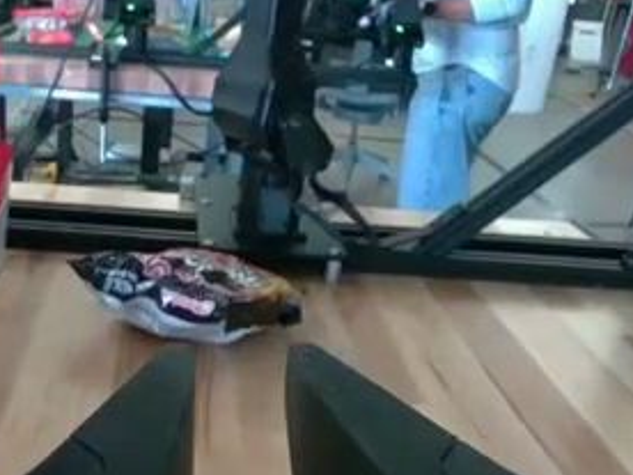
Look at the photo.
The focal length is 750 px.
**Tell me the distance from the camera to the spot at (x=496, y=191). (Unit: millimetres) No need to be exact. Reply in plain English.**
About 672 mm from the camera.

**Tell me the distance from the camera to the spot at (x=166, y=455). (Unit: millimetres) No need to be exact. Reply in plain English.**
Approximately 68 mm.

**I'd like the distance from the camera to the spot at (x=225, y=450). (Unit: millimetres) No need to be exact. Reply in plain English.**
Around 402 mm.

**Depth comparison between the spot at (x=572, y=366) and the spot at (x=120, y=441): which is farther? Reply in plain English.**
The spot at (x=572, y=366), it's more distant.

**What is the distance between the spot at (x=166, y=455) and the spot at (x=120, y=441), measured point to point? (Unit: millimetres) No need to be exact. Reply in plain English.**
They're about 5 mm apart.

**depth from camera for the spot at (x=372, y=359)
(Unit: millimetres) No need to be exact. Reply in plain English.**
Its depth is about 525 mm.

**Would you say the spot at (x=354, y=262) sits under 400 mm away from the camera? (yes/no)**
no

